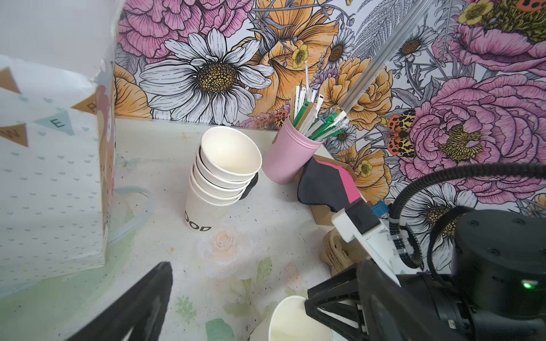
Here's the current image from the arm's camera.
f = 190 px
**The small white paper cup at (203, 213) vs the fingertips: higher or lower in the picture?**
The small white paper cup at (203, 213) is higher in the picture.

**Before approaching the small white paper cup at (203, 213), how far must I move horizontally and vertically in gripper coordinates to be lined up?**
Go 0.100 meters left and 0.113 meters down.

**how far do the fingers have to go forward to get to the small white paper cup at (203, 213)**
Close to 0.175 meters.

